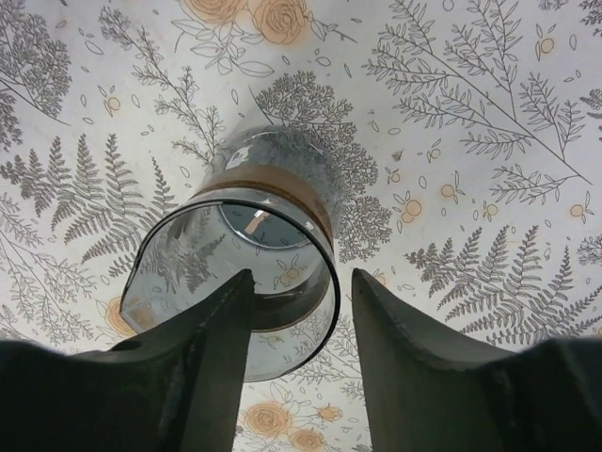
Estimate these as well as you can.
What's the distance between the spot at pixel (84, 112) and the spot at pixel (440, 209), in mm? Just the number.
239
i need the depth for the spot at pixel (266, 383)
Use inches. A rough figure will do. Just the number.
12
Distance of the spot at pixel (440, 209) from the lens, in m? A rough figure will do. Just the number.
0.25
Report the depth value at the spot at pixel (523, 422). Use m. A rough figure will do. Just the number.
0.04
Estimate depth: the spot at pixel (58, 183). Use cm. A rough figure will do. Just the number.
25
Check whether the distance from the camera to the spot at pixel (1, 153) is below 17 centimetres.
No.
